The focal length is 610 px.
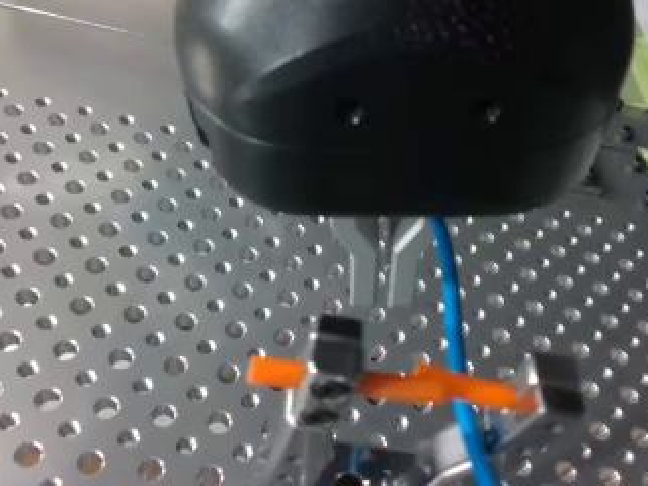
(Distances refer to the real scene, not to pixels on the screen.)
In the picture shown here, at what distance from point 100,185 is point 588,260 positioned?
250 mm

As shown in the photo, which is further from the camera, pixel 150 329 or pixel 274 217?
pixel 274 217

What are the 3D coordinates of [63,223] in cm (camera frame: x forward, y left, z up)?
(26.9, 11.2, 0.8)

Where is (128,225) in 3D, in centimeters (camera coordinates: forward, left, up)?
(27.3, 8.6, 0.7)

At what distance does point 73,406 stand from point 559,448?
0.625ft

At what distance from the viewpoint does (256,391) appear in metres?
0.24

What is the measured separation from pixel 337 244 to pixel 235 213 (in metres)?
0.05

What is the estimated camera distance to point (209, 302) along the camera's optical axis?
258mm

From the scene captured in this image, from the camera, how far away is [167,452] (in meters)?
0.22

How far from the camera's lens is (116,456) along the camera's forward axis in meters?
0.21

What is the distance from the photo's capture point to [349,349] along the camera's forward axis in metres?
0.07

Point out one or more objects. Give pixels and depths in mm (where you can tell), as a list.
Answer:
- orange-tabbed fork clip (408, 385): 69 mm
- desk (53, 252): 257 mm
- blue cable (448, 304)

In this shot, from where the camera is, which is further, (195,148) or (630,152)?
(630,152)

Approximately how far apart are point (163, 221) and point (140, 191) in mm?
20

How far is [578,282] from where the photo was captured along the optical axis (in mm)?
313

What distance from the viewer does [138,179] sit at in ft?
0.95

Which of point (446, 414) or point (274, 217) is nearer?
point (446, 414)

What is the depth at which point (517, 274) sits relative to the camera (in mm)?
307
